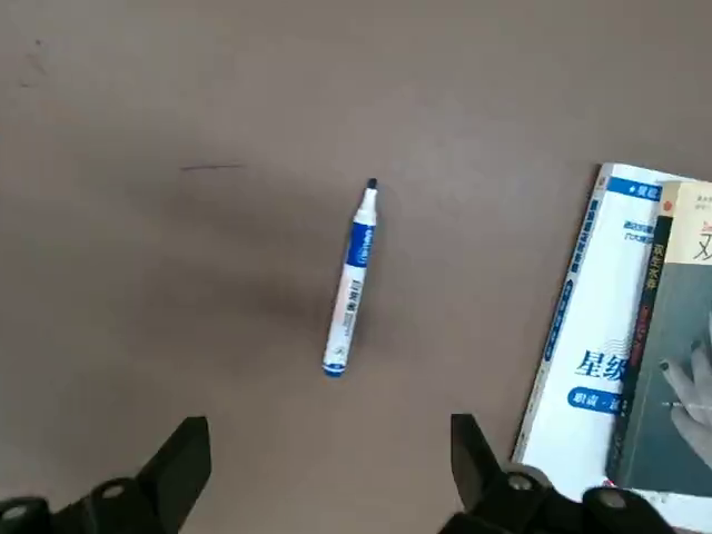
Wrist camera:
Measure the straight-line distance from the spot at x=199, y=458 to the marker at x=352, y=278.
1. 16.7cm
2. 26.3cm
1
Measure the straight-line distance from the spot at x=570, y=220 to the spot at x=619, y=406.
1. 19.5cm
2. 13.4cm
2
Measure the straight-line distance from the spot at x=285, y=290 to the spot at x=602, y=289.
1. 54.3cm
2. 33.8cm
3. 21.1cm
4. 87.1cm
3
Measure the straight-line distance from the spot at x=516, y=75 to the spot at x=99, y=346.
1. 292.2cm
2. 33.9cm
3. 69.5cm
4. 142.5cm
2
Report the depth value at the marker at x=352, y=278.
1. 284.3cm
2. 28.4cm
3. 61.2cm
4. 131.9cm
2
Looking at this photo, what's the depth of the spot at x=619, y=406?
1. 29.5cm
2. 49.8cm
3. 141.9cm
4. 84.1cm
1
